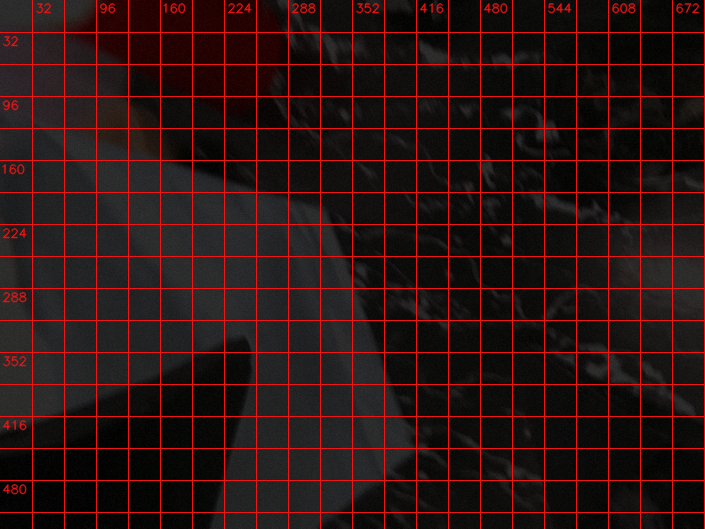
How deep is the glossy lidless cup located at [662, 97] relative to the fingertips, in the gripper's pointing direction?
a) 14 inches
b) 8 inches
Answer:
b
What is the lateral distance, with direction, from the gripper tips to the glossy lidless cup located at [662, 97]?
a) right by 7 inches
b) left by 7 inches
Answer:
a
